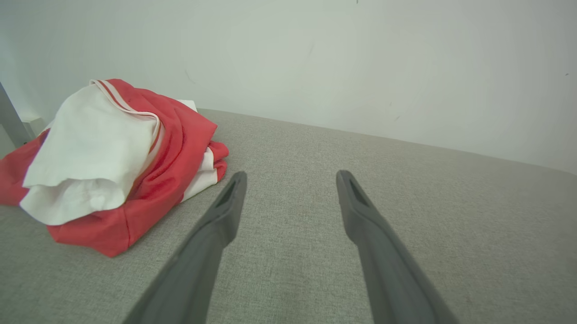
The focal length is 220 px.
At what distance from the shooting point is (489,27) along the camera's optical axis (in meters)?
0.476

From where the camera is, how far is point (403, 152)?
39.9cm

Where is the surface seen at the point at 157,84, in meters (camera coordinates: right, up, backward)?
(-0.381, 0.256, -0.624)

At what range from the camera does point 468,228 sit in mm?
251

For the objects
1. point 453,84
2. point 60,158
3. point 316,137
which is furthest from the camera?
point 453,84

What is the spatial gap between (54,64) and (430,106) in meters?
1.110

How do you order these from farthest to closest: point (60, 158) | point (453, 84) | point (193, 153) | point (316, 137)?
point (453, 84), point (316, 137), point (193, 153), point (60, 158)

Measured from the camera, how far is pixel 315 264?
20.0 cm

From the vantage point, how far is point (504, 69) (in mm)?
518

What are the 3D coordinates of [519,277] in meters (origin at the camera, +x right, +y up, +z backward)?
(0.237, -0.108, -0.208)

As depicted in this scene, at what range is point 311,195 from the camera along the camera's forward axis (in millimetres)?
266

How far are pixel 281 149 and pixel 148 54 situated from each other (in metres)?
0.526

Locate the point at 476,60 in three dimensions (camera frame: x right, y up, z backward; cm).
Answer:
(46.7, 27.6, -51.7)

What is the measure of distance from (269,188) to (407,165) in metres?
0.236

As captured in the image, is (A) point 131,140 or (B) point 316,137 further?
(B) point 316,137

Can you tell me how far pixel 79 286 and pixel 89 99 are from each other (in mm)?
173

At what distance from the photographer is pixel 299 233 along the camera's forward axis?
22.3 centimetres

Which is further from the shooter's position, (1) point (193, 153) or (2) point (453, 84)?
(2) point (453, 84)

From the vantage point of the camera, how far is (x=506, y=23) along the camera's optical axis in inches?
18.32

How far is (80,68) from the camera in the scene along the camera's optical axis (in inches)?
24.31

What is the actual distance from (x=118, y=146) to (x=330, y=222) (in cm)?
21.1

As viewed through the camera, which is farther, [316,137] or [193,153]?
[316,137]

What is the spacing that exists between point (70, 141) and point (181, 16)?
51.1 cm
